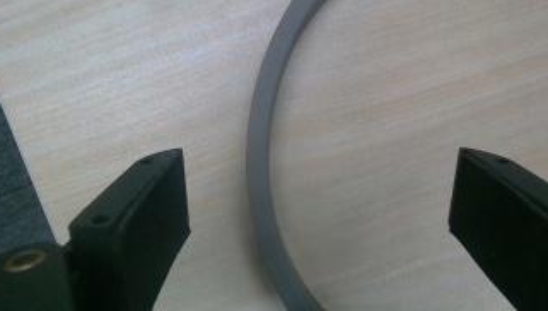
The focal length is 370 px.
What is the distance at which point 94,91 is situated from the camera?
5.34 inches

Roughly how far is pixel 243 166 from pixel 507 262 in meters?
0.091

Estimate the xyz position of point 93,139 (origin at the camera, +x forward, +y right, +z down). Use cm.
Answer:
(13.7, -6.6, -0.6)

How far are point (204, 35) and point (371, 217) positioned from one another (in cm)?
9.7

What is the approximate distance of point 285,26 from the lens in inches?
5.04

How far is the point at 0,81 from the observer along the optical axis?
0.132m

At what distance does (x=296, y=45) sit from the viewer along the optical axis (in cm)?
14.1

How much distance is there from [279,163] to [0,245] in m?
0.874

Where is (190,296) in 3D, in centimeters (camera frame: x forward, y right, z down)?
(14.4, -3.2, 5.4)

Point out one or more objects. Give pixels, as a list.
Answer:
- grey ring (263, 154)

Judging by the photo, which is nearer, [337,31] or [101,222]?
[101,222]

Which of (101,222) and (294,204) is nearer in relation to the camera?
(101,222)

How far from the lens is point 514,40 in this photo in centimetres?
14.9

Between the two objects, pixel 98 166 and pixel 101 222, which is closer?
pixel 101 222

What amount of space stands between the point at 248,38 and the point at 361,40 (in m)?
0.044

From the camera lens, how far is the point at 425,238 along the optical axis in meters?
0.152

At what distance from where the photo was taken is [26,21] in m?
0.132

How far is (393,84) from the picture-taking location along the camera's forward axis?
0.146 meters
